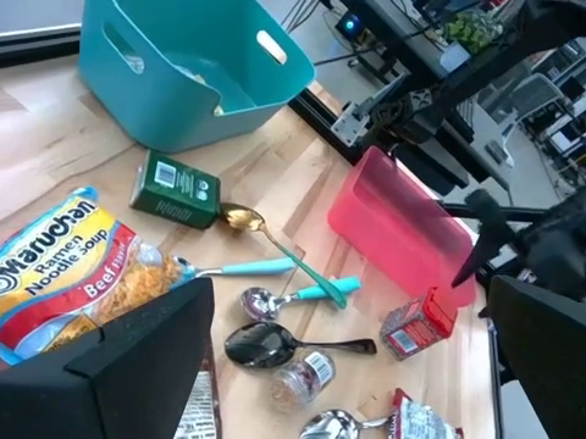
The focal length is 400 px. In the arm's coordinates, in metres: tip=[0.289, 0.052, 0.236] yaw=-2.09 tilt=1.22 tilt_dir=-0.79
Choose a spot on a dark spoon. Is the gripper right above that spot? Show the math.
Dark spoon: at (260, 345)
Going straight down, the gripper lands: below the image
Error right in the image: about 0.100 m
Error up in the image: about 0.117 m
Image right, in the arm's axes = (cos(yaw), sin(yaw)) = (cos(-2.09), sin(-2.09)) = (-0.496, -0.868)
Image up, in the arm's axes = (-sin(yaw), cos(yaw)) = (0.868, -0.496)
Move = error right * image right + error up * image up = 0.100 * (-0.496, -0.868) + 0.117 * (0.868, -0.496) = (0.052, -0.145) m
New position = tip + move = (0.289, 0.052) + (0.052, -0.145) = (0.341, -0.093) m
Distance to move = sqrt(0.052^2 + (-0.145)^2) = 0.154 m
Lined up (within 0.02 m)? 0.154 >= 0.02, so no
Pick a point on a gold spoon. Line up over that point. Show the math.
Gold spoon: at (242, 217)
Going straight down, the gripper lands: below the image
Error right in the image: about 0.054 m
Error up in the image: about 0.256 m
Image right, in the arm's axes = (cos(yaw), sin(yaw)) = (cos(-2.09), sin(-2.09)) = (-0.496, -0.868)
Image up, in the arm's axes = (-sin(yaw), cos(yaw)) = (0.868, -0.496)
Move = error right * image right + error up * image up = 0.054 * (-0.496, -0.868) + 0.256 * (0.868, -0.496) = (0.195, -0.174) m
New position = tip + move = (0.289, 0.052) + (0.195, -0.174) = (0.484, -0.122) m
Distance to move = sqrt(0.195^2 + (-0.174)^2) = 0.261 m
Already lined up (within 0.02 m)? 0.261 >= 0.02, so no
